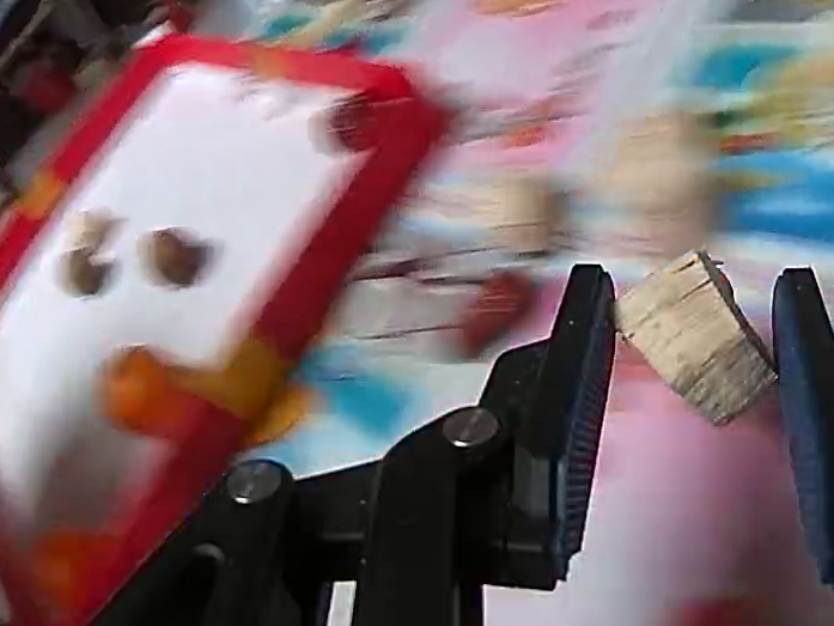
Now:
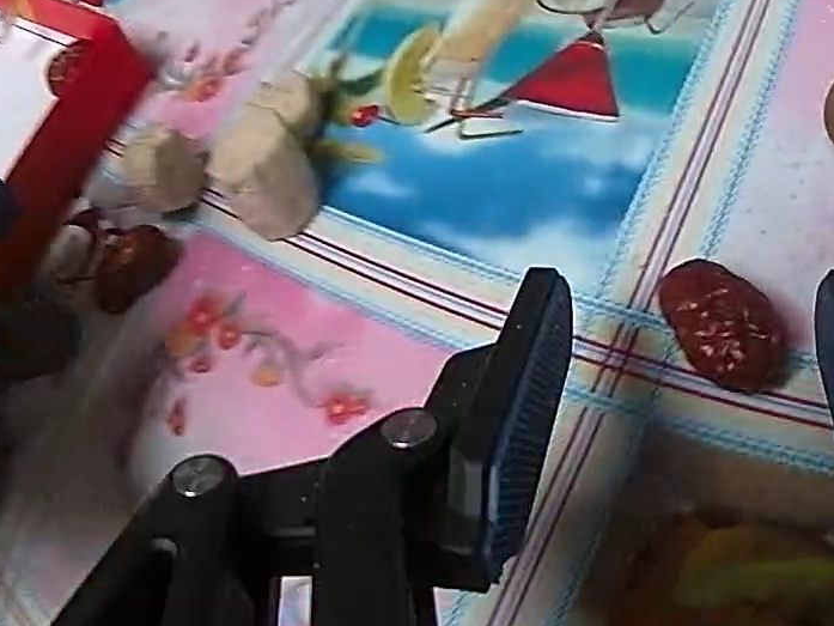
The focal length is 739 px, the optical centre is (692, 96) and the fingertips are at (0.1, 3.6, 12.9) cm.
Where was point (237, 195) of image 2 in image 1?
[649, 222]
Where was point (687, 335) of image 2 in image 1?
out of view
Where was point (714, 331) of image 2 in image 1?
out of view
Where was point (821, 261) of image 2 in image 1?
out of view
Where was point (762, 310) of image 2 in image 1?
out of view
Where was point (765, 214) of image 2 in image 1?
out of view
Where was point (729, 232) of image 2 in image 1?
out of view
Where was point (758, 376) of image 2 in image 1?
out of view
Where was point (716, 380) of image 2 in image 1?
out of view
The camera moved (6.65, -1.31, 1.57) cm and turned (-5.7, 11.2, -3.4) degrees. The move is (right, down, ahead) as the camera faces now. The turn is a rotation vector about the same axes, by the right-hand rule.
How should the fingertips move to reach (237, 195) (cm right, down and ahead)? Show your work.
In image 1: (649, 222)
Lens distortion: too large to triangulate
Depth by eye ≈ 15.8 cm
Right of the camera ≈ -11.4 cm
Down from the camera ≈ 2.5 cm
From the fingertips = (right, down, depth) − fingertips = (-11.4, 2.5, 15.8) − (0.1, 3.6, 12.9) = (-11.5, -1.1, 2.9) cm
Between the fingers? no
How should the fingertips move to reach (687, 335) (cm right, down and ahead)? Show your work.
In image 1: out of view, so can't triangulate
Depth by eye ≈ 13.2 cm
Right of the camera = (x − centre x) × depth / focal length = (687 − 692) × 13.2 / 739 = -0.1 cm
Down from the camera = (y − centre y) × depth / focal length = (335 − 96) × 13.2 / 739 = 4.3 cm
From the fingertips = (right, down, depth) − fingertips = (-0.1, 4.3, 13.2) − (0.1, 3.6, 12.9) = (-0.2, 0.7, 0.3) cm
Between the fingers? yes
